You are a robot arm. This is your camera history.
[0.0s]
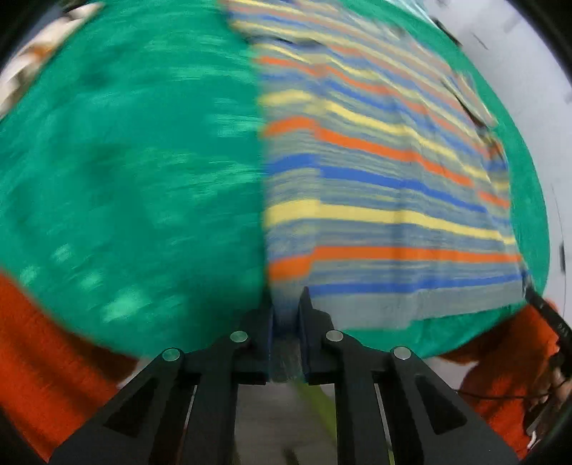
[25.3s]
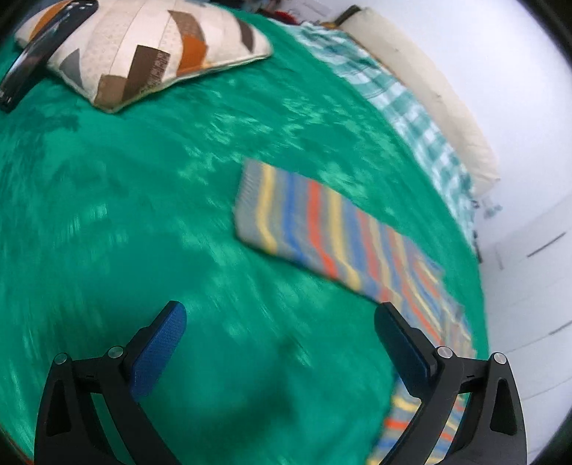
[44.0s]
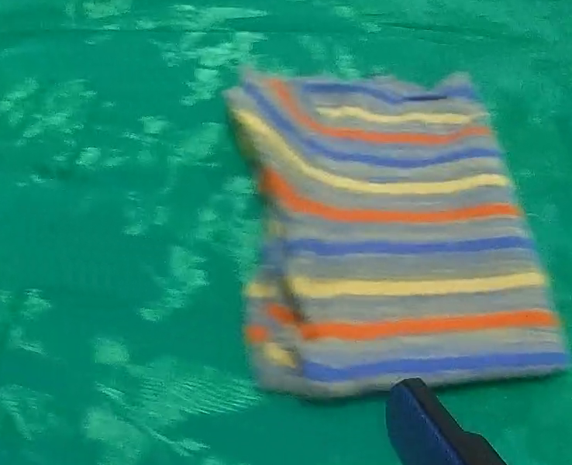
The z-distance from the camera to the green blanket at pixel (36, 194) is 0.30 m.
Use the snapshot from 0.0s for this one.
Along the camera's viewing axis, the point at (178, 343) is 0.11 m out.
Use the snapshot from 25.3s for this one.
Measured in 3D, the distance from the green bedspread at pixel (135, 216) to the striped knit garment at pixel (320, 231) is 0.15 m.
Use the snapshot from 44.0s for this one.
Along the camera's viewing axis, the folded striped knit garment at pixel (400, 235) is 0.30 m out.
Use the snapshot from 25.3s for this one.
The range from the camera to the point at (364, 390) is 0.16 m.
